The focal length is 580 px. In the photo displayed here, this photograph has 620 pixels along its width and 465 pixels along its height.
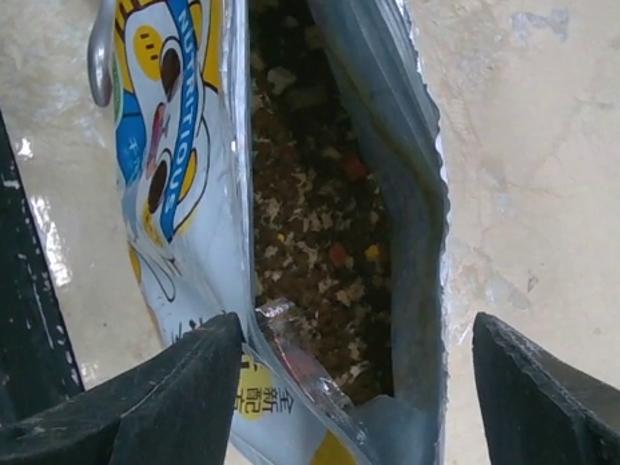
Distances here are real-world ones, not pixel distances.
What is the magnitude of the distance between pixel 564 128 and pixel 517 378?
0.434 metres

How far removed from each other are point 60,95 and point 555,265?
0.406m

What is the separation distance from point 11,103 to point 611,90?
485 mm

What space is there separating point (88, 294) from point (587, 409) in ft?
1.312

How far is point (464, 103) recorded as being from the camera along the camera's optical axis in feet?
1.562

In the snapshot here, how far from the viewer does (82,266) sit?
0.431 m

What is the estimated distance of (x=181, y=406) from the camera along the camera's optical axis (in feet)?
0.323

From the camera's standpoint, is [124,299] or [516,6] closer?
[124,299]

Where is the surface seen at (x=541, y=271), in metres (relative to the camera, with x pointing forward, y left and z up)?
(0.457, -0.189, -0.032)

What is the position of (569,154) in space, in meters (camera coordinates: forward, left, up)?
(0.477, -0.221, 0.067)

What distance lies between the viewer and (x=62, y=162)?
0.443m

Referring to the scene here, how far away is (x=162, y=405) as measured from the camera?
0.090 metres

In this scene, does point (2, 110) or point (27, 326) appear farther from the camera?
point (2, 110)

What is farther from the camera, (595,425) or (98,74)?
(98,74)

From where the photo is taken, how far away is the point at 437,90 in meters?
0.476

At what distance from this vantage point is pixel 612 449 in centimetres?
6.5

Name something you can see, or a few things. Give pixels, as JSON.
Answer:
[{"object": "pet food", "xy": [318, 235]}]

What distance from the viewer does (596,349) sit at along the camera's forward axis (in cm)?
45.0
